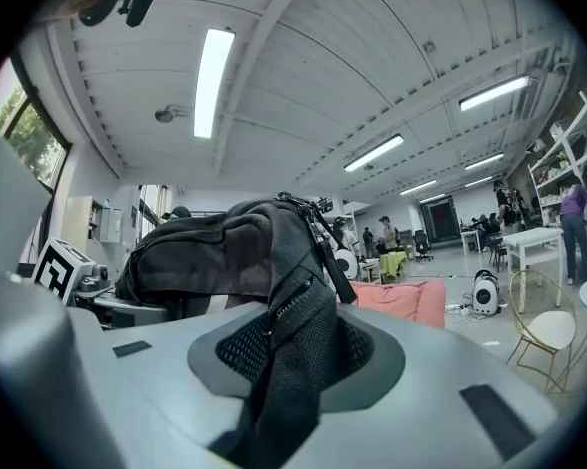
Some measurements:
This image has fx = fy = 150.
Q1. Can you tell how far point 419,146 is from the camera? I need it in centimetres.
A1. 242.0 cm

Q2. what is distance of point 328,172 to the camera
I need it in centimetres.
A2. 350.9 cm

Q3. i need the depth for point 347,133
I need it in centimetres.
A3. 218.2 cm

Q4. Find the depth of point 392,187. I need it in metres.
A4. 4.728 m

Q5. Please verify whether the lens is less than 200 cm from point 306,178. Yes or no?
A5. no

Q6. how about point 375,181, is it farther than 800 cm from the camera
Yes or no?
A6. no

